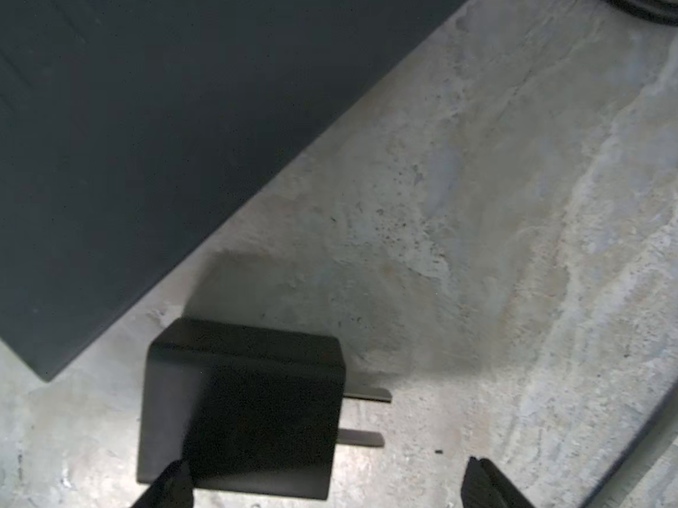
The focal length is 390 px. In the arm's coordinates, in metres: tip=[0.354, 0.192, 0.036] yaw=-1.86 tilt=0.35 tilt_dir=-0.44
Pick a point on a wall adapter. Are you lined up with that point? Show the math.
Wall adapter: at (240, 409)
Spot straight below the gripper: (322, 460)
Gap right in the image ≈ -0.020 m
Gap up in the image ≈ 0.014 m
Image right, in the arm's axes = (cos(yaw), sin(yaw)) = (cos(-1.86), sin(-1.86)) = (-0.285, -0.958)
Image up, in the arm's axes = (-sin(yaw), cos(yaw)) = (0.958, -0.285)
Move = gap right * image right + gap up * image up = -0.020 * (-0.285, -0.958) + 0.014 * (0.958, -0.285) = (0.019, 0.015) m
Goal = tip + move = (0.354, 0.192) + (0.019, 0.015) = (0.373, 0.207) m
Length of the move = sqrt(0.019^2 + 0.015^2) = 0.024 m
Lined up (within 0.02 m)? 0.024 >= 0.02, so no
